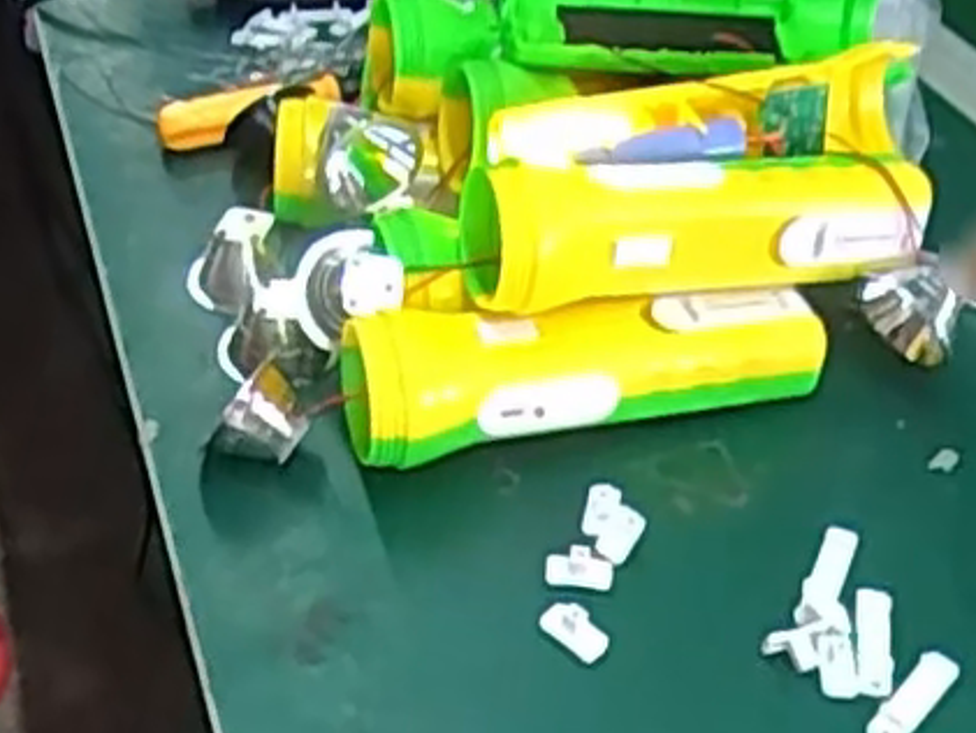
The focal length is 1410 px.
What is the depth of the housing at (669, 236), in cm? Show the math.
Endpoints: (470, 254), (921, 245)
Physical size: about 15.4 cm
Size in the image = sqrt((921 - 470)^2 + (254 - 245)^2) = 451 px
Distance = focal length * physical size / size in the image = 1410 * 15.4 / 451 = 48.1 cm
